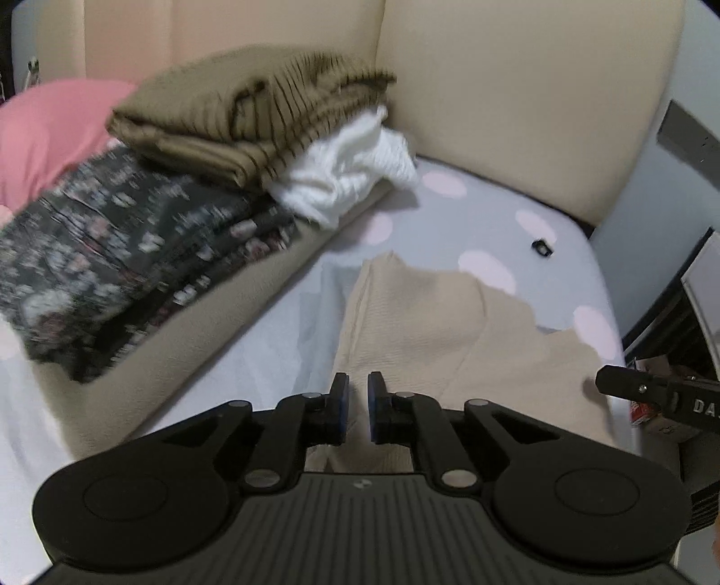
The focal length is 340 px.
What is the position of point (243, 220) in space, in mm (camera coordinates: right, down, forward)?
(-89, -61, 237)

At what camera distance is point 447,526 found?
0.047 metres

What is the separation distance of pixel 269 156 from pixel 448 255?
202mm

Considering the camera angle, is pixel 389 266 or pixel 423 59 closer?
pixel 389 266

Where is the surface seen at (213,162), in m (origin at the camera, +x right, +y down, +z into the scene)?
(-0.105, -0.098, 0.208)

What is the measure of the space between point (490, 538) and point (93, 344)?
0.758 ft

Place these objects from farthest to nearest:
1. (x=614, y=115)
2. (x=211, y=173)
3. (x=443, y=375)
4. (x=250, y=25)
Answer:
(x=250, y=25), (x=614, y=115), (x=211, y=173), (x=443, y=375)

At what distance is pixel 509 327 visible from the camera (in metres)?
0.205

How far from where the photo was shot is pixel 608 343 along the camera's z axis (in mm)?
293

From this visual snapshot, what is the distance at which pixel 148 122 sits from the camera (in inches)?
7.94

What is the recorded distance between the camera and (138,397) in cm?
17.7

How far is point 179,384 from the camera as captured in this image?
8.06 inches

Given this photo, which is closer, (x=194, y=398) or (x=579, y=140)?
(x=194, y=398)

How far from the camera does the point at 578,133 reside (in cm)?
36.5

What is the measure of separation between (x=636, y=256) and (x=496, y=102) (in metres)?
0.449

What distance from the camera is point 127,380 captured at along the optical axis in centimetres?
17.4

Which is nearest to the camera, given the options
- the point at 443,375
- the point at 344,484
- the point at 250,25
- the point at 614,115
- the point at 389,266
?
the point at 344,484

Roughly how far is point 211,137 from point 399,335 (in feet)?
0.615

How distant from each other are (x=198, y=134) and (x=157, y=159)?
68mm

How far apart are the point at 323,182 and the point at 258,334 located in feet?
0.427

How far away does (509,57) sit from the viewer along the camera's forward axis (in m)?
0.327

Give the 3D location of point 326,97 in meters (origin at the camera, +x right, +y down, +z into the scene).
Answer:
(-0.032, -0.184, 0.262)

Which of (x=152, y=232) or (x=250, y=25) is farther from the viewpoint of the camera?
(x=250, y=25)
